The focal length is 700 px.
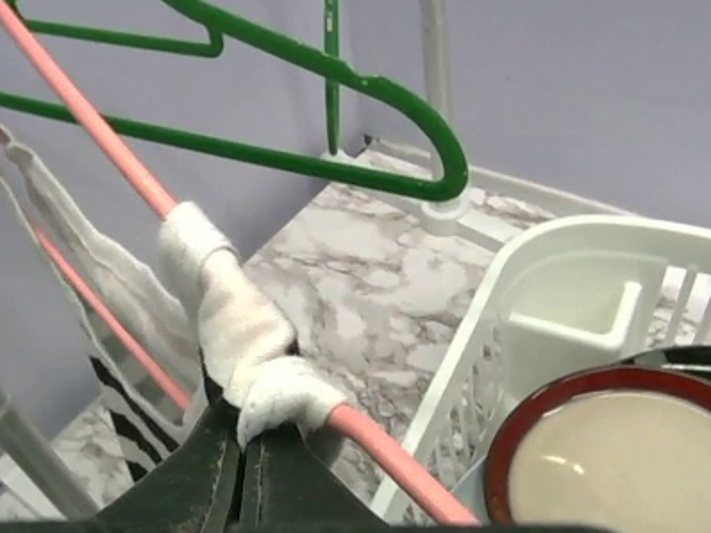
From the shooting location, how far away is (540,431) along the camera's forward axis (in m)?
0.551

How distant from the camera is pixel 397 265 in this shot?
2.644 feet

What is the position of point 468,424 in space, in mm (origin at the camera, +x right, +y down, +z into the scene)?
(87, 123, 550)

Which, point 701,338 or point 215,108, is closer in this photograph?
point 701,338

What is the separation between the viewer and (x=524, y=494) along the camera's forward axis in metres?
0.520

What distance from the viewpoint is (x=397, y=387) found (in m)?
0.687

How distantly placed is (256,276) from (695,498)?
0.500 m

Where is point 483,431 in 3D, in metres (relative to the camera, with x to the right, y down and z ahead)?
(0.104, 0.135, 0.580)

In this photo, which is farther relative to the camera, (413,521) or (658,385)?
(658,385)

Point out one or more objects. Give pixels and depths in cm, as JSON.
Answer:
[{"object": "red-rimmed plate", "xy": [645, 496], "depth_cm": 49.9}]

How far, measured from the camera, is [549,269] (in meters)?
0.606

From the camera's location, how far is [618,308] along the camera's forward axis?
0.601 m

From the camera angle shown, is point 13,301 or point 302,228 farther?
point 302,228

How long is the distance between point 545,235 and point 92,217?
1.388ft

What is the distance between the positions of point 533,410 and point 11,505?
1.612 feet

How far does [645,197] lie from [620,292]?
0.237 m

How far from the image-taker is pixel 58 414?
72.3 centimetres

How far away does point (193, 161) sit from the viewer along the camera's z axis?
0.763 m
